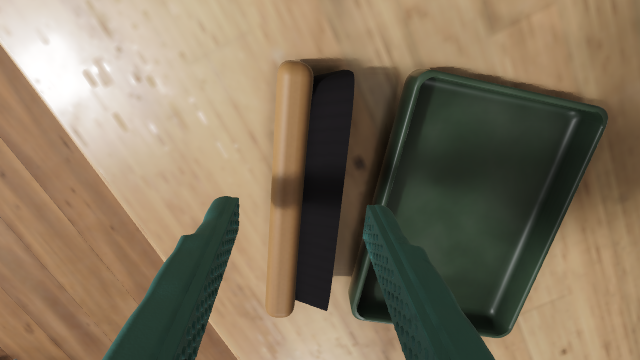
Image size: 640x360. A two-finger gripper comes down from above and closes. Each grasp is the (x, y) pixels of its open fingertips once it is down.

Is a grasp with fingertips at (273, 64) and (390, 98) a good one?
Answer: No

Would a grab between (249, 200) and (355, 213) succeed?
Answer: Yes

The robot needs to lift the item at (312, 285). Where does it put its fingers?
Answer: [[255, 184], [354, 190]]

